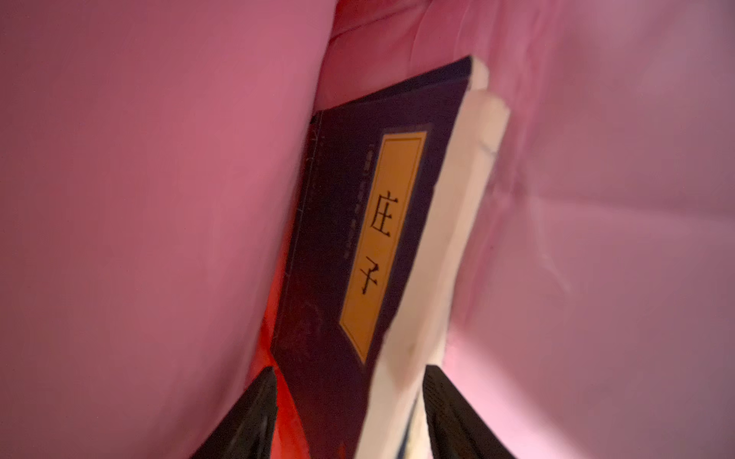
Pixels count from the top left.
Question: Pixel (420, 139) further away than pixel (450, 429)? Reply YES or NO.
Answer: YES

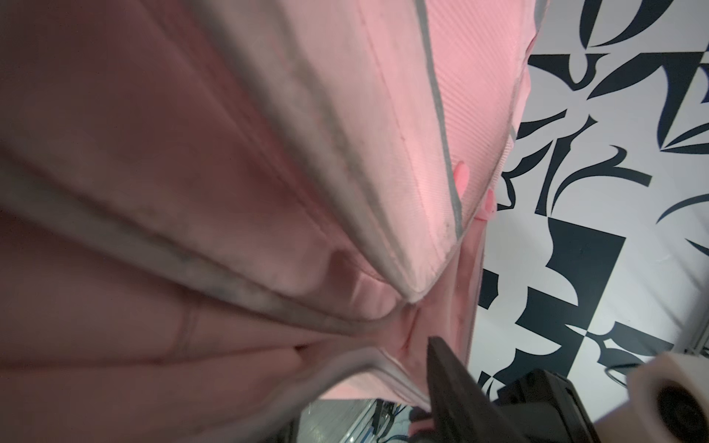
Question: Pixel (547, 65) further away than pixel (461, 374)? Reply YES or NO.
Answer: YES

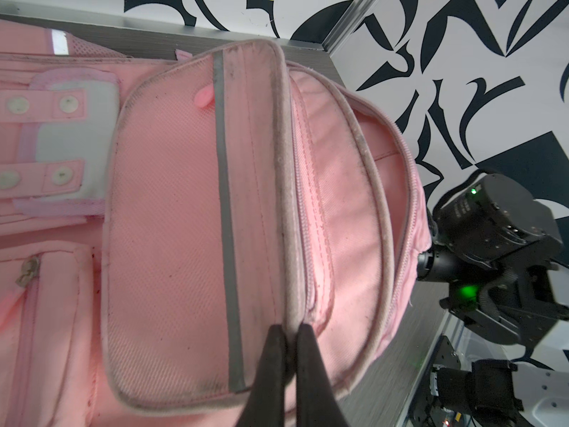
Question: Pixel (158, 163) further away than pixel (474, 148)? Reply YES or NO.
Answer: NO

